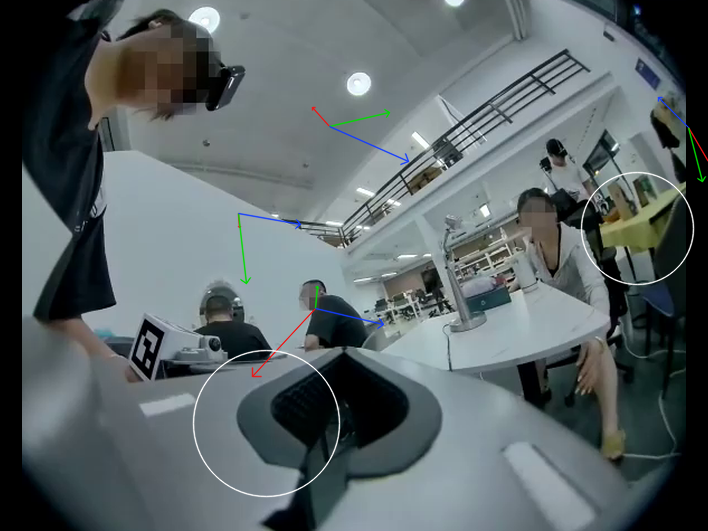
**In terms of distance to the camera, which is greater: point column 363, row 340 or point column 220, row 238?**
point column 220, row 238

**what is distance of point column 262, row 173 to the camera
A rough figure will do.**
about 4.6m

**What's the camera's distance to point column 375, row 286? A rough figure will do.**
about 7.6m

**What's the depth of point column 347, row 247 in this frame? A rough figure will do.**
about 4.8m

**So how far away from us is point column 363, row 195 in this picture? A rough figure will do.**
about 6.6m

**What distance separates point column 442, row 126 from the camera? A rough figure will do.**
about 4.0m

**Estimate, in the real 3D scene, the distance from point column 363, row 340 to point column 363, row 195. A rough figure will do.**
about 6.5m

